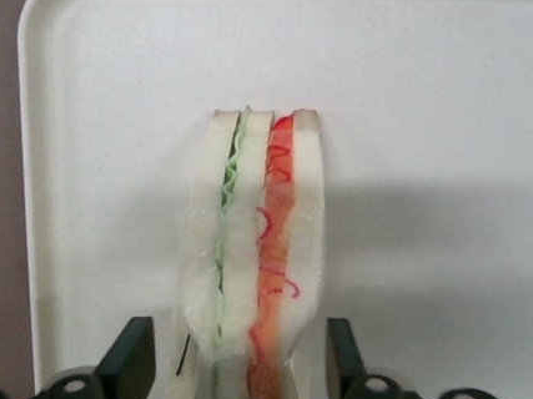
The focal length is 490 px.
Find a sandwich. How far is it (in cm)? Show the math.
Pixel: (256, 240)
Opposite edges: (179, 288), (318, 299)
Span in pixels = sqrt((318 - 179)^2 + (299 - 288)^2) = 139 px
Real span: about 4.5 cm
Distance from the camera = focal length * real span / span in pixels = 490 * 4.5 / 139 = 15.9 cm
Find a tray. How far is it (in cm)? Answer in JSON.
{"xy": [474, 126], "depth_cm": 22.3}
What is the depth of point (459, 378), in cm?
23.8
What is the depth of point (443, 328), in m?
0.234
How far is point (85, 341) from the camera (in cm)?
22.9
